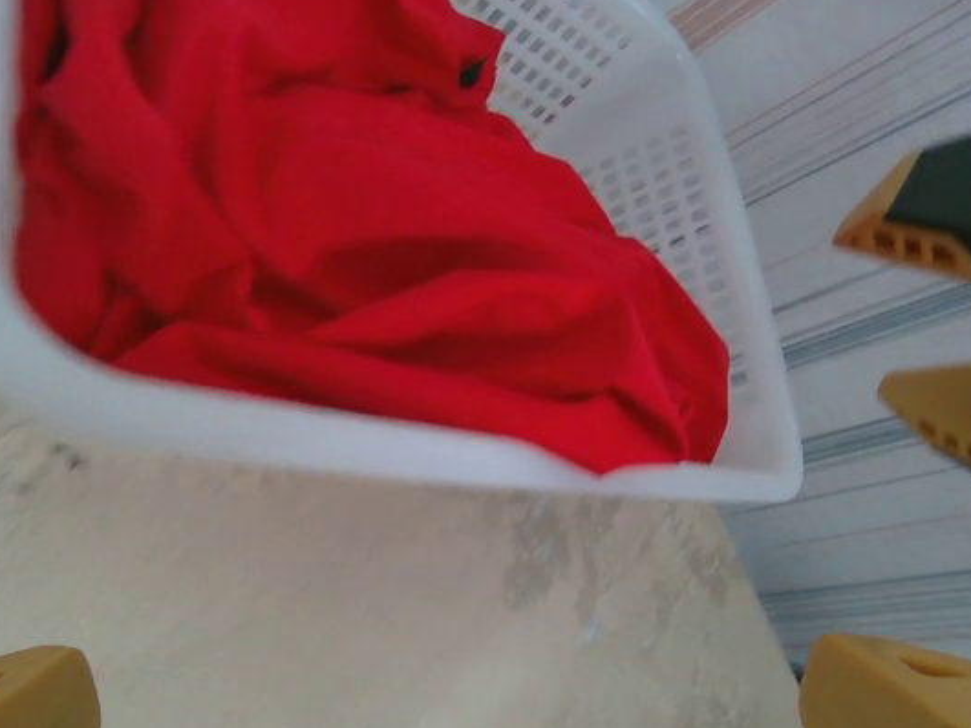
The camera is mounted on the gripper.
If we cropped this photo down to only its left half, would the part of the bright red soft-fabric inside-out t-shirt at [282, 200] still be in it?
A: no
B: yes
B
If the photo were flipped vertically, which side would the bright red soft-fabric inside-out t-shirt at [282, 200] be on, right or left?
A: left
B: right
A
